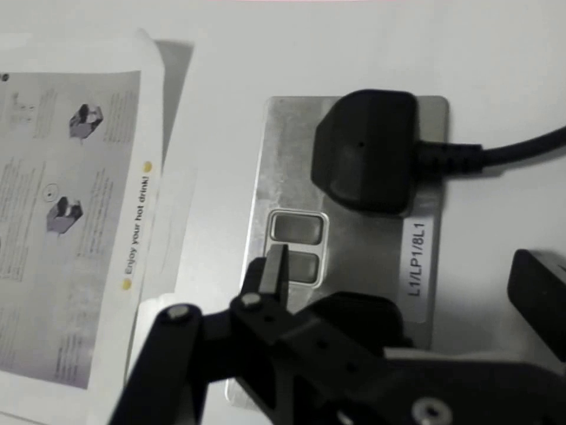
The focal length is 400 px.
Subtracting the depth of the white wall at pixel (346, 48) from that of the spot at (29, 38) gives seven centimetres.
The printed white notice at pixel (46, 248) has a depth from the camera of twenty-four centimetres.
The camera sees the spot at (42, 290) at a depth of twenty-three centimetres.
